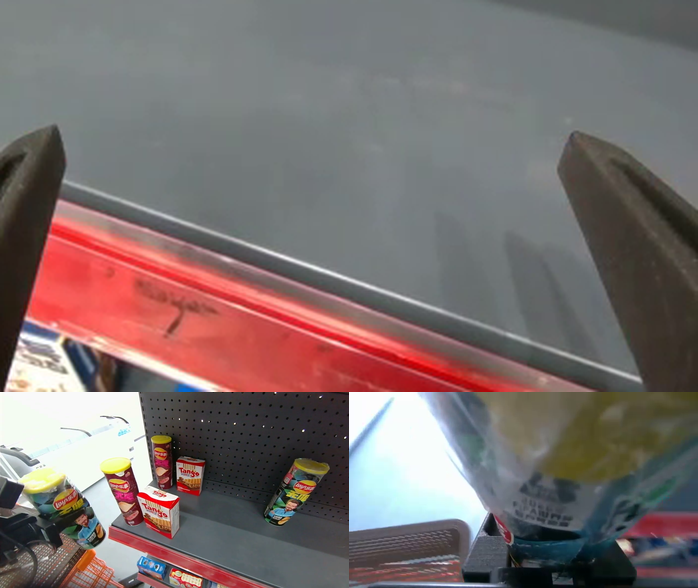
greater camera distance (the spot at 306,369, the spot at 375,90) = spot at 375,90
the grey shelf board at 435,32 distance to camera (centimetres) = 24.6
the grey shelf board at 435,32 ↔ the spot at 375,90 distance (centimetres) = 4.0
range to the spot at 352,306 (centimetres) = 17.7
